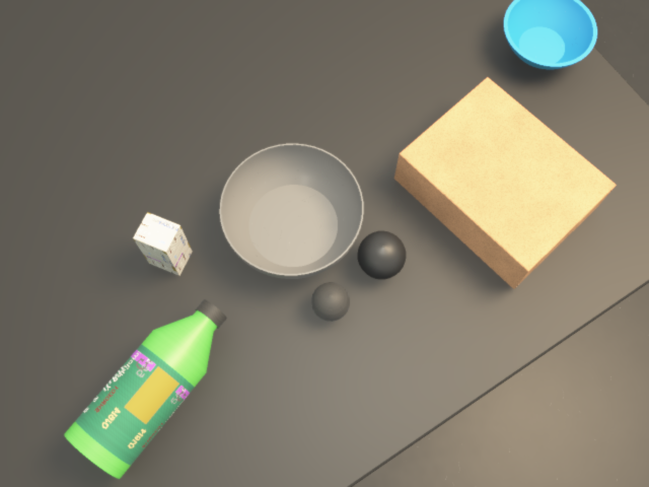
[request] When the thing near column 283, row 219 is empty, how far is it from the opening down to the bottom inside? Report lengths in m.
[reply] 0.047
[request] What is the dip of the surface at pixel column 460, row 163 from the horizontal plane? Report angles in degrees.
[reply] 0
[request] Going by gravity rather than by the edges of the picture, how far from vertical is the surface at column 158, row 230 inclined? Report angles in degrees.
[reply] 90
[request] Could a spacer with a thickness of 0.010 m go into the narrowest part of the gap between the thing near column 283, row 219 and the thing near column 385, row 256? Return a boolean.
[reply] false
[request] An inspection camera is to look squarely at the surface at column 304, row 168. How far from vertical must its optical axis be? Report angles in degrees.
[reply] 53
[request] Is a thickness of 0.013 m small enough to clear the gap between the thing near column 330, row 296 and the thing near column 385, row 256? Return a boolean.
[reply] true
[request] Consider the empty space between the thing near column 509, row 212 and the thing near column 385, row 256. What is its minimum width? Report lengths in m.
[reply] 0.057
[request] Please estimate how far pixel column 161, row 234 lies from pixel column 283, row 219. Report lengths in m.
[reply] 0.141
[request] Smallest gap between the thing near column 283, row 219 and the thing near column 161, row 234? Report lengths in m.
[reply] 0.038
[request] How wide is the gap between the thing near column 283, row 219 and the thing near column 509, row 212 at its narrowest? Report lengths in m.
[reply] 0.052
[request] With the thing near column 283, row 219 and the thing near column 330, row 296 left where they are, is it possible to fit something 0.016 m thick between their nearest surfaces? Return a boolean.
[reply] false
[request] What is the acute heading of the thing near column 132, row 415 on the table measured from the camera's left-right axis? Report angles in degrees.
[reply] 53
